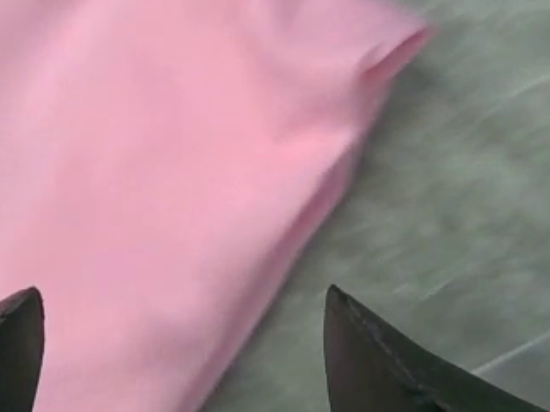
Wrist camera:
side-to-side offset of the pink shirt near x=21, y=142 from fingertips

left 62 millimeters

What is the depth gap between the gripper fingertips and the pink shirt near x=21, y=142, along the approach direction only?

96 millimeters

